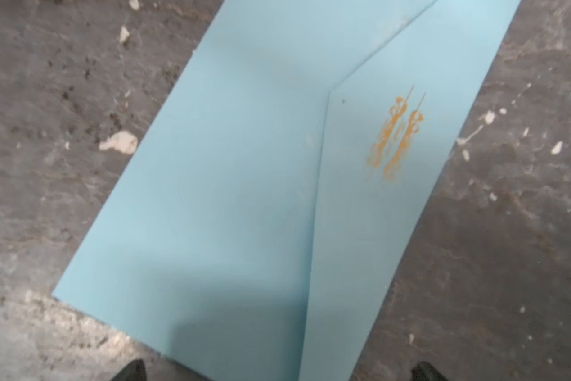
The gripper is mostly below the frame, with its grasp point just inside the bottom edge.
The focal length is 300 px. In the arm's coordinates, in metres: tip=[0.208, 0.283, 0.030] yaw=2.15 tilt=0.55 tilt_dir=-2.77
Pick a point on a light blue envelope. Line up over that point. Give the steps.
Light blue envelope: at (239, 255)
Going straight down, the gripper lands at: (271, 347)
Gap right in the image ≈ -0.013 m
Gap up in the image ≈ 0.033 m
Image right, in the arm's axes = (cos(yaw), sin(yaw)) = (cos(2.15), sin(2.15)) = (-0.547, 0.837)
Image up, in the arm's axes = (-sin(yaw), cos(yaw)) = (-0.837, -0.547)
Move = gap right · image right + gap up · image up = -0.013 · (-0.547, 0.837) + 0.033 · (-0.837, -0.547) = (-0.021, -0.029) m
Goal = tip + move = (0.208, 0.283) + (-0.021, -0.029) = (0.187, 0.254) m
Length of the move = √((-0.021)² + (-0.029)²) = 0.036 m
Lined up before moving (within 0.02 m)? 0.036 ≥ 0.02, so no
